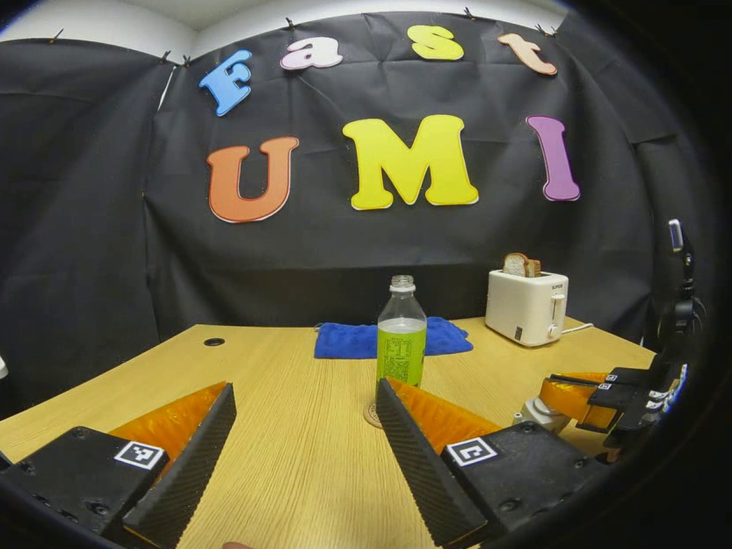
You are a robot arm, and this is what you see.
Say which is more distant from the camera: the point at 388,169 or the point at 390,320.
The point at 388,169

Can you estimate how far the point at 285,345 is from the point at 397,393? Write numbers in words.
Four hundred seventy-six millimetres

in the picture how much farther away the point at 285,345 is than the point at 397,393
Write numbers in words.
Four hundred twenty-five millimetres

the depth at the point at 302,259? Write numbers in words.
Six hundred seventy-five millimetres

